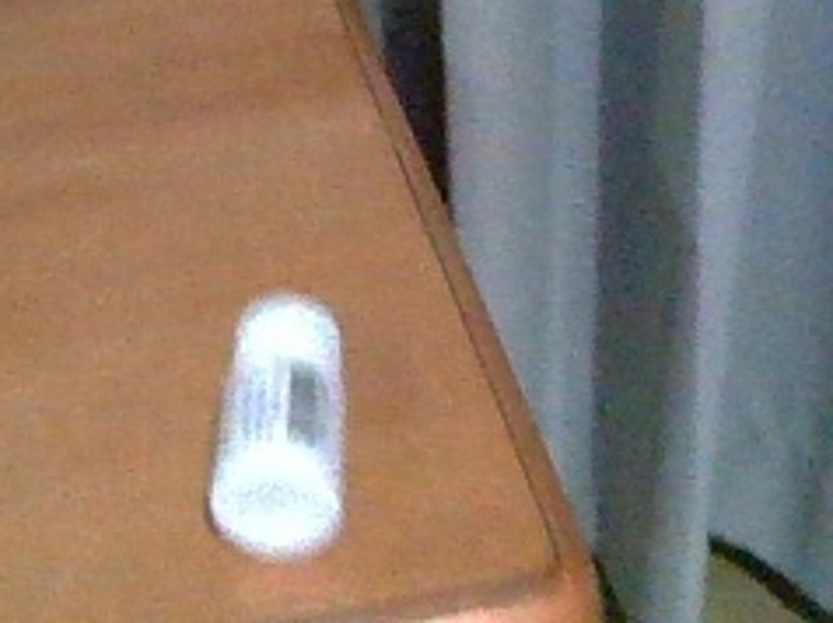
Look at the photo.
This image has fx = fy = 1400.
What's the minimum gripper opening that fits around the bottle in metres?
About 0.030 m across.
